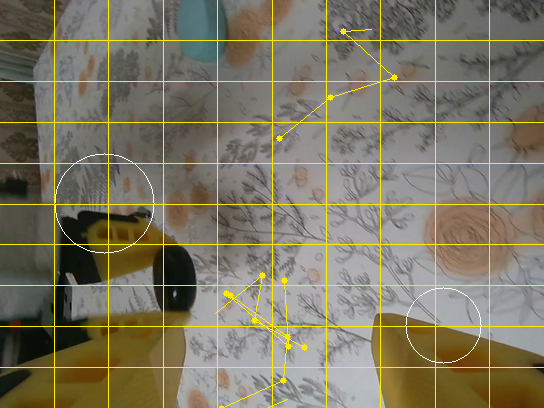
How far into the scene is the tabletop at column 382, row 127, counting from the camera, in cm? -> 19.0 cm
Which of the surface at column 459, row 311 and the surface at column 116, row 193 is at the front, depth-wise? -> The surface at column 459, row 311
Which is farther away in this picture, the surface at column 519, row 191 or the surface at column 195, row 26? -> The surface at column 195, row 26
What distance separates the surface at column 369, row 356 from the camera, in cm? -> 19.8 cm
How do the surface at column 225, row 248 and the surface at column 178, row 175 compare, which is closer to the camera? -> The surface at column 225, row 248
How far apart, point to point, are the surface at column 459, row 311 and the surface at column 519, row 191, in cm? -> 6.4 cm
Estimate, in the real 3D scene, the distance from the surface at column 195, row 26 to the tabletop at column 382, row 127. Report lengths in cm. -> 18.1 cm
